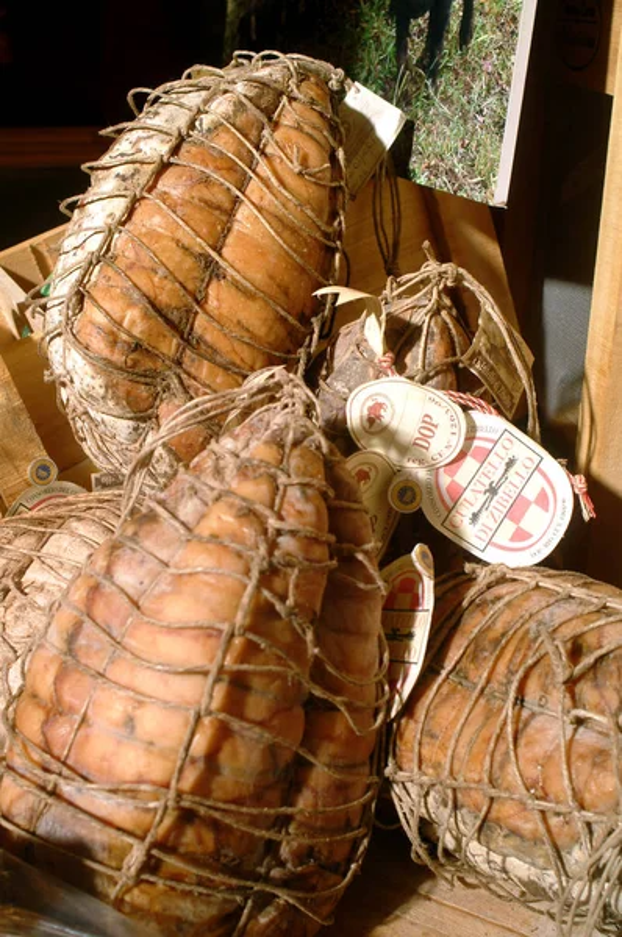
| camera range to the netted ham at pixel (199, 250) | 86.4 cm |
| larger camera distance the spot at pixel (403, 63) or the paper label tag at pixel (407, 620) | The spot at pixel (403, 63) |
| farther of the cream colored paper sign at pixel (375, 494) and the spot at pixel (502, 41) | The spot at pixel (502, 41) |
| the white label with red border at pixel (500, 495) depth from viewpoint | 81.4 cm |
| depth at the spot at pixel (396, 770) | 74.7 cm |
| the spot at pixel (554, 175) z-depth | 117.0 cm |
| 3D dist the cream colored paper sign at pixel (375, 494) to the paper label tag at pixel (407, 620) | 8.0 cm |
